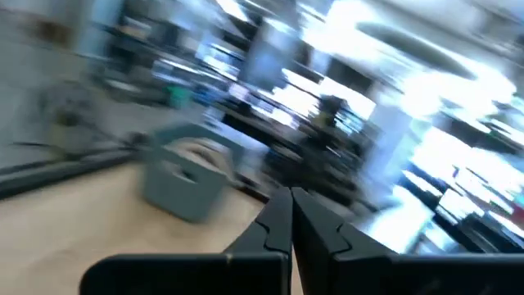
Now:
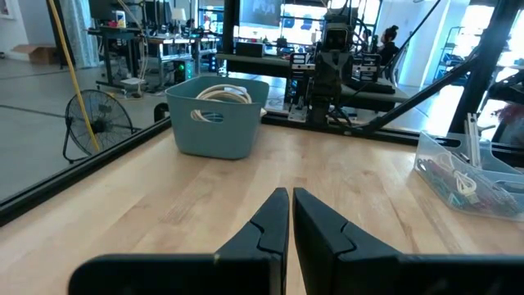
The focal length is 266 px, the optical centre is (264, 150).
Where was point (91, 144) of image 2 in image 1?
[49, 133]
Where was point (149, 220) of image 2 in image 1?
[72, 274]
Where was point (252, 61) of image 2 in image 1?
[243, 121]
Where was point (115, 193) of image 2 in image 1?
[47, 227]
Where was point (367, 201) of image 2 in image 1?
out of view
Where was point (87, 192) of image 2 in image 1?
[14, 217]
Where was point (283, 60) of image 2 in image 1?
[271, 128]
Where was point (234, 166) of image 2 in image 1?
[187, 230]
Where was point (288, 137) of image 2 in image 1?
[250, 208]
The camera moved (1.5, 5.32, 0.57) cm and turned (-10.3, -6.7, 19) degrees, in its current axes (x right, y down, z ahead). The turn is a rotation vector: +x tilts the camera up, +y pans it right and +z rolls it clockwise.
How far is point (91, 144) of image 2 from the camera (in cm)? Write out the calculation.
Same point in image 1: (49, 133)
Lens distortion: small
Without the rotation = (49, 133) rotated by (10.3, 6.7, -19) degrees = (93, 150)
Shift in y = 150 - 144 = 6 px, too small to triangulate
Depth ≈ 211.5 cm
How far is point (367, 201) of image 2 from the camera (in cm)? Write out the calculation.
Same point in image 1: out of view, so can't triangulate
Depth ≈ 42.9 cm
